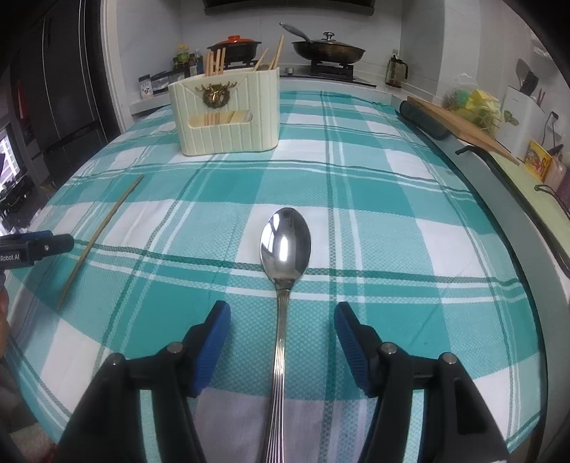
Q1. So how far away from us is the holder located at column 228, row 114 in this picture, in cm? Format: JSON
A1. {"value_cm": 25.5}

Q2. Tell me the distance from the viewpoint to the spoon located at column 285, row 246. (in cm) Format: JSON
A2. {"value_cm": 16.7}

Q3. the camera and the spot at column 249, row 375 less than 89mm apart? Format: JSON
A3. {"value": false}

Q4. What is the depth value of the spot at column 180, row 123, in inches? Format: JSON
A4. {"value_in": 10.3}

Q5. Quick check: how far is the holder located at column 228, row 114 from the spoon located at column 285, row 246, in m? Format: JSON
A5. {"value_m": 0.215}

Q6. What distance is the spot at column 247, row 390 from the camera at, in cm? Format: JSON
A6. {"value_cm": 11.0}

